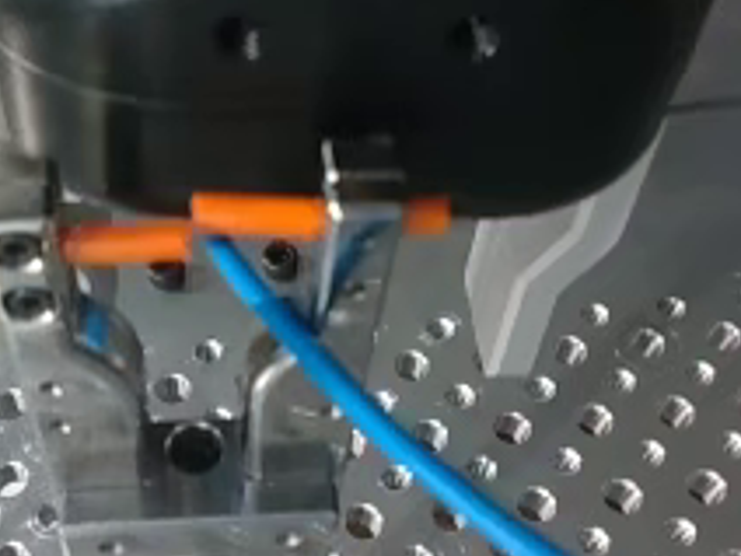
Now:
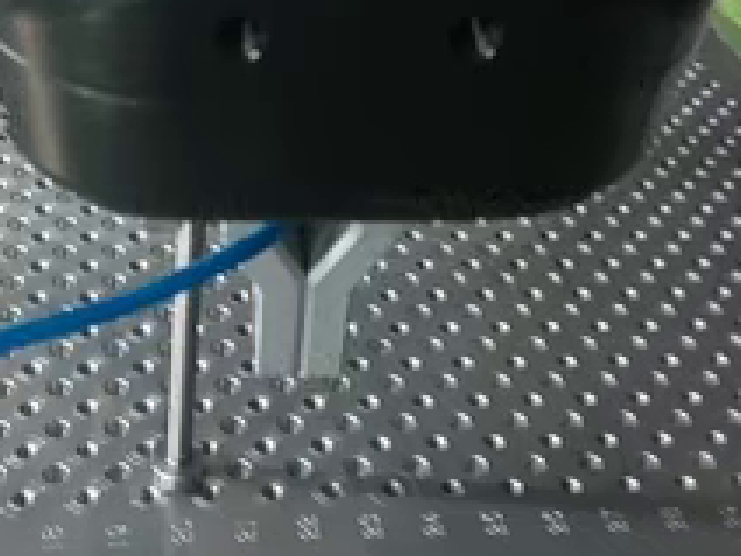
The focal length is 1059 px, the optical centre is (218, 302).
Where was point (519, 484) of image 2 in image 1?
out of view
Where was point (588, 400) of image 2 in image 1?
out of view
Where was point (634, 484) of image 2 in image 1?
out of view
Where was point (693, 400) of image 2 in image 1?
out of view
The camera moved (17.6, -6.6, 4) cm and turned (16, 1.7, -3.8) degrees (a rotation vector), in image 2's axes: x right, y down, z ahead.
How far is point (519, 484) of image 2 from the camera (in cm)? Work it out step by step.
Same point in image 1: out of view, so can't triangulate
Estimated depth ≈ 35.4 cm
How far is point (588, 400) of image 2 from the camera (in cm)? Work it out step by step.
Same point in image 1: out of view, so can't triangulate
Estimated depth ≈ 39.0 cm
